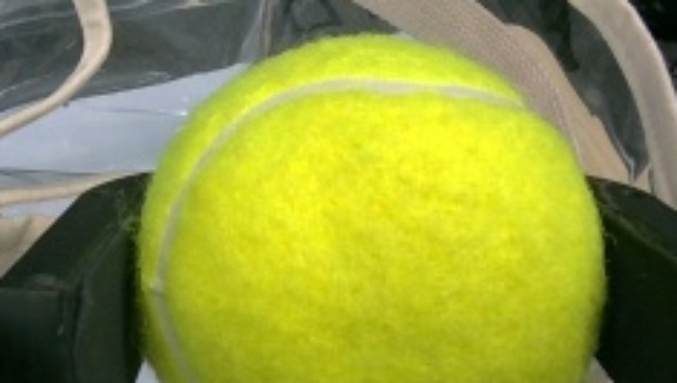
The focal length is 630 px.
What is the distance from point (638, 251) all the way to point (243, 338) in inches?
2.01

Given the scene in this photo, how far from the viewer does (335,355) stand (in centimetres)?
7.3

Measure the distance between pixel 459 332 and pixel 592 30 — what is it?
0.464 ft

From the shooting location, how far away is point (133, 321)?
0.275 feet

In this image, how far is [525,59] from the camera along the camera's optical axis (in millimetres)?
219

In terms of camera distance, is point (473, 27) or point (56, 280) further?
point (473, 27)

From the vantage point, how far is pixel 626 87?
17.3 centimetres

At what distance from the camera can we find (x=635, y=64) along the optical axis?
0.171m

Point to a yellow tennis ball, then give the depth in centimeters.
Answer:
[370,272], 7.1 centimeters

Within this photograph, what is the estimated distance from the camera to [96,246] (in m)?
0.075

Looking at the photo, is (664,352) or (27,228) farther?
(27,228)

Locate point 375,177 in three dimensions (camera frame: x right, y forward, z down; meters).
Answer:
(0.004, 0.072, -0.002)

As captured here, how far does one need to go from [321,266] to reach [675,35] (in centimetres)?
166.6

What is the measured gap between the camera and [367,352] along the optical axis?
7.3cm

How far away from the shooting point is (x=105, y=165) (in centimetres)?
33.5

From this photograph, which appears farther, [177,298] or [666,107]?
[666,107]

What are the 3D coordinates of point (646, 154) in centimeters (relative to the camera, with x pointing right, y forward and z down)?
(8.1, 16.8, -1.0)

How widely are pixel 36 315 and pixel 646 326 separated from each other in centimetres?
7.2
